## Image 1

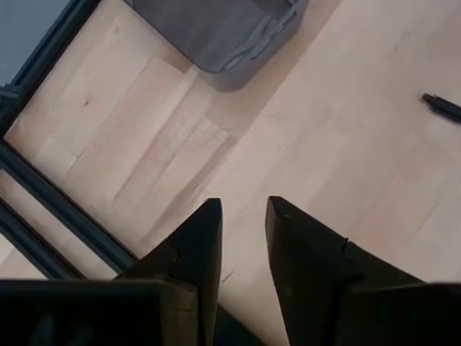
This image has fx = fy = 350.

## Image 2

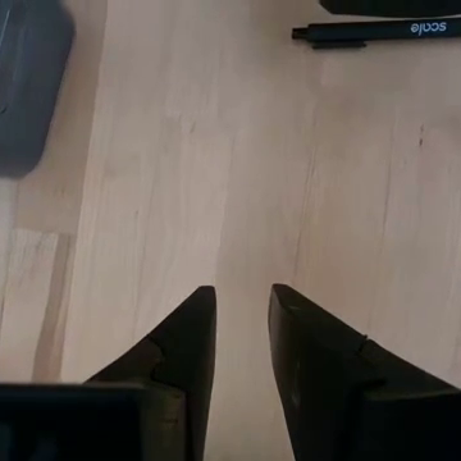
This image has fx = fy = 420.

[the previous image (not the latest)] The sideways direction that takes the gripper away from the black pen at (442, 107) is left.
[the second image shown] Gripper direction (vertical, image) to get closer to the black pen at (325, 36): up.
